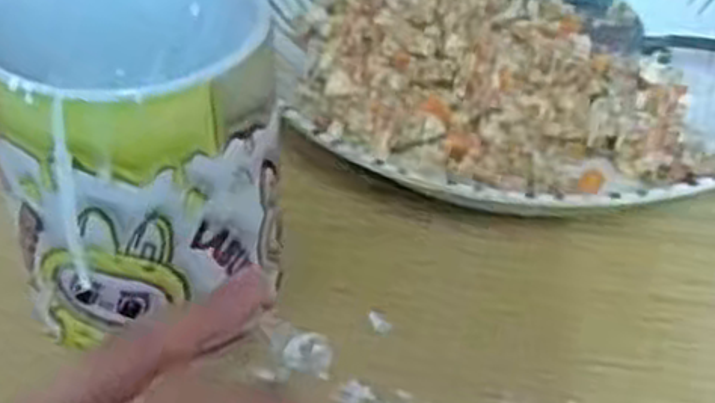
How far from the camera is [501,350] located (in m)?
0.332

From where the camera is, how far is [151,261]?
0.302 metres

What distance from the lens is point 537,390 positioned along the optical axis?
0.320 metres

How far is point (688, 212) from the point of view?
0.386 m

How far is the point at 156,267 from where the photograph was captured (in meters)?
0.303

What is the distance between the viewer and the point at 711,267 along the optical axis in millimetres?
360

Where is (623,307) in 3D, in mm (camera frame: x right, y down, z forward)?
(83, 33, 344)

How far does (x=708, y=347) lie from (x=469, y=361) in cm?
7.2

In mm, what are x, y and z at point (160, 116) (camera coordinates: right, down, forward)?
(-49, -21, 275)

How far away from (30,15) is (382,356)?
0.460 ft

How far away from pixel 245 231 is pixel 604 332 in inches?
4.48

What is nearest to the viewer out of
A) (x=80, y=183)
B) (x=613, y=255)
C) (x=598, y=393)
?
(x=80, y=183)

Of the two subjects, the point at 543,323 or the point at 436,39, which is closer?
the point at 543,323

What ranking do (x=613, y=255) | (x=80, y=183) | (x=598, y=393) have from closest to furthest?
(x=80, y=183) → (x=598, y=393) → (x=613, y=255)

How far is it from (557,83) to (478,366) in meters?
0.123

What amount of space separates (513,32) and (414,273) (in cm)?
11.3

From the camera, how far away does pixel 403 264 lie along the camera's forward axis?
1.188 feet

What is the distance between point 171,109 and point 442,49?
140 mm

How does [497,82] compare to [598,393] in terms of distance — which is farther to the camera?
[497,82]

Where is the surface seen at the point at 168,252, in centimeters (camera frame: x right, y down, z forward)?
(-5.1, 1.4, 30.1)

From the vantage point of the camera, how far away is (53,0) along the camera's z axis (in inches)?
12.26

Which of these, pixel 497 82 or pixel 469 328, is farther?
pixel 497 82

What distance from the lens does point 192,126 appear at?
281 mm
